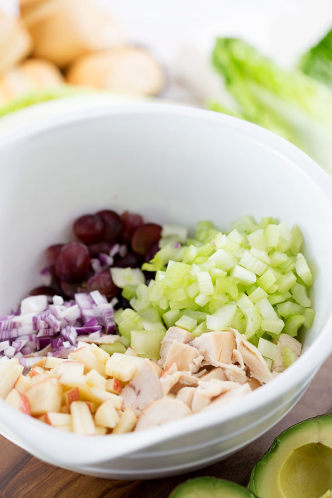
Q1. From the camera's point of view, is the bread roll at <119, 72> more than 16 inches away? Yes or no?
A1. Yes

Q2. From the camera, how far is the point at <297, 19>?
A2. 30.9 inches

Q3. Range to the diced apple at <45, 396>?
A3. 13.7 inches

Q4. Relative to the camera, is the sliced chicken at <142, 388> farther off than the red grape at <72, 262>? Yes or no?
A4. No

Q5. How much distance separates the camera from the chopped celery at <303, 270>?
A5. 15.6 inches

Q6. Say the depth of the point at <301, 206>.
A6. 16.0 inches

